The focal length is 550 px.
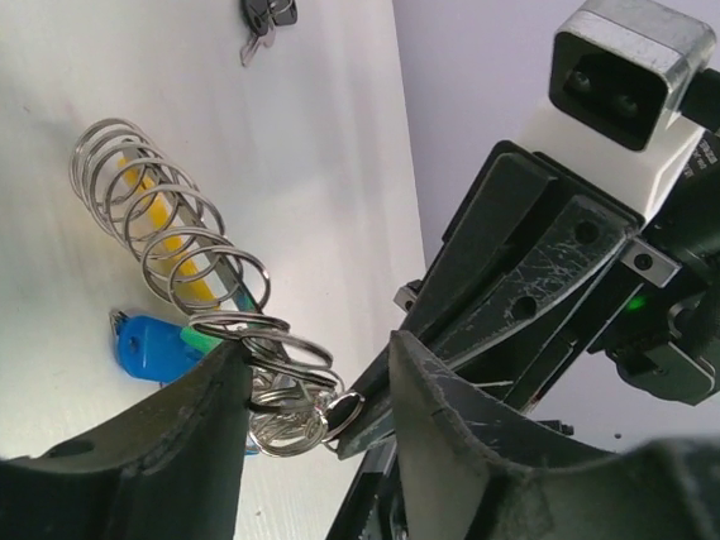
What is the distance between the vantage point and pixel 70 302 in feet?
0.521

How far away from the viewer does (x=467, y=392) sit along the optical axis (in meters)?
0.100

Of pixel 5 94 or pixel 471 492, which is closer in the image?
pixel 471 492

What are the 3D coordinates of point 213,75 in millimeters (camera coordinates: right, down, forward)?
(-68, -90, 250)

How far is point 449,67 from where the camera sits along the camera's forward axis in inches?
28.28

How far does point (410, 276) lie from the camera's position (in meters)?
0.636

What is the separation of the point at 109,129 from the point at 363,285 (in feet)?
0.963

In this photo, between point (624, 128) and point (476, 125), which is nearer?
point (624, 128)

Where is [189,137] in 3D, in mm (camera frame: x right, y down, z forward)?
(-72, -56, 227)

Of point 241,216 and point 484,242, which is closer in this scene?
point 484,242

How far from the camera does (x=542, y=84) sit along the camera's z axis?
0.698 metres

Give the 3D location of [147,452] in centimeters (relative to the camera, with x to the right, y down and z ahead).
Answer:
(-2.7, 2.3, 6.7)

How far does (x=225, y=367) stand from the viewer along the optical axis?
11.1 centimetres

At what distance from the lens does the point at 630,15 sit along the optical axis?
171mm

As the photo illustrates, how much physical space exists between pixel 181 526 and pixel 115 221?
0.419 feet

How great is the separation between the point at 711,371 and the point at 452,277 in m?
0.191

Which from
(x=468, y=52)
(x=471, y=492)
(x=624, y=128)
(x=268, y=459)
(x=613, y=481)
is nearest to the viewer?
(x=613, y=481)

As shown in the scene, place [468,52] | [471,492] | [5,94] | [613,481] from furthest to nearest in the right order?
[468,52], [5,94], [471,492], [613,481]

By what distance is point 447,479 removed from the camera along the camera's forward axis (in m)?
0.070

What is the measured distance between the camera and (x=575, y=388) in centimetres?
78.2

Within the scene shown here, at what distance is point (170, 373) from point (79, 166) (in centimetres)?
7.5

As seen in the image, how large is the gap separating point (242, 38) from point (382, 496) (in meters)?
0.349

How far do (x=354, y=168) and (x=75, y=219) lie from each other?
1.032 feet
